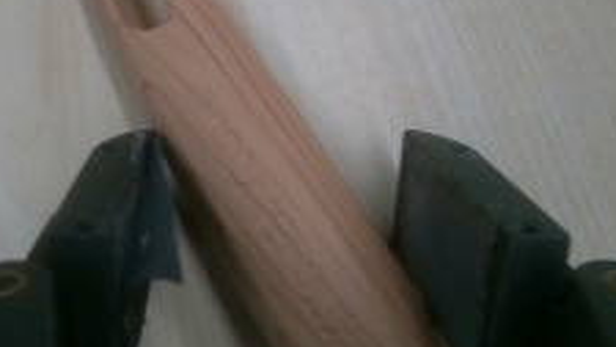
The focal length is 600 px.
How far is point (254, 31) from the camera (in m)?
0.119
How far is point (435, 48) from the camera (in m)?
0.118
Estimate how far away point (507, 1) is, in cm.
11.9
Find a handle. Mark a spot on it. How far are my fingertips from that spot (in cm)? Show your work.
Where the fingertips would meet: at (269, 172), depth: about 11.2 cm
Handle: at (323, 282), depth: about 9.3 cm
Ahead = object depth - fingertip depth = 9.3 - 11.2 = -1.9 cm
Right of the fingertips: about 0.7 cm
Down from the fingertips: about 1.6 cm
Distance = sqrt(ahead^2 + right^2 + down^2) = sqrt((-1.9)^2 + 0.7^2 + 1.6^2) = 2.6 cm
